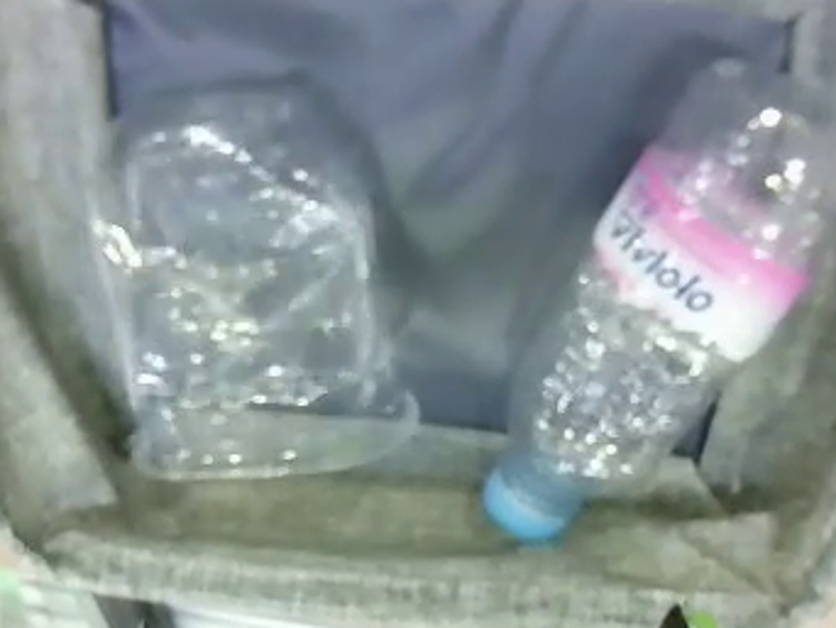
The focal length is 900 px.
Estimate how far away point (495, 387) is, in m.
0.314
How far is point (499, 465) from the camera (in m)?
0.300
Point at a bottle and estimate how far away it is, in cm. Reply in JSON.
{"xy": [695, 267], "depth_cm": 21.8}
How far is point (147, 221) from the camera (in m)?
0.296
